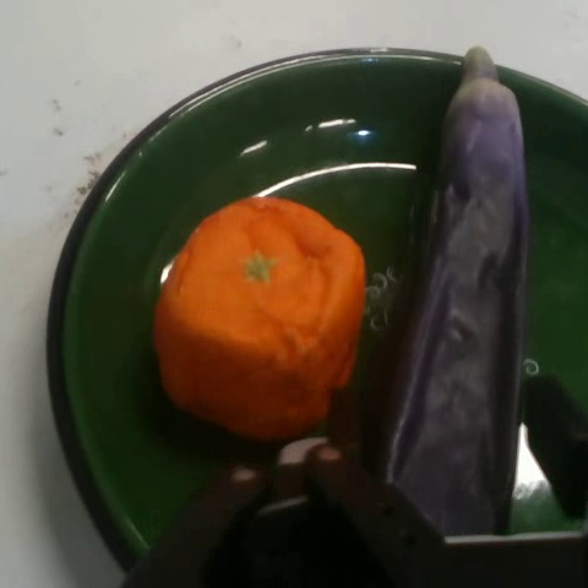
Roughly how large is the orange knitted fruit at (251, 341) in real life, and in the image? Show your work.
Actual size ≈ 6.7 cm
Opposite edges: (215, 424), (311, 208)
Size in the image = √((311 − 215)² + (424 − 208)²) = 236 px
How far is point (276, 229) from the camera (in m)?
0.20
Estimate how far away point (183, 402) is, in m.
0.21
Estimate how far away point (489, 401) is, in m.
0.20
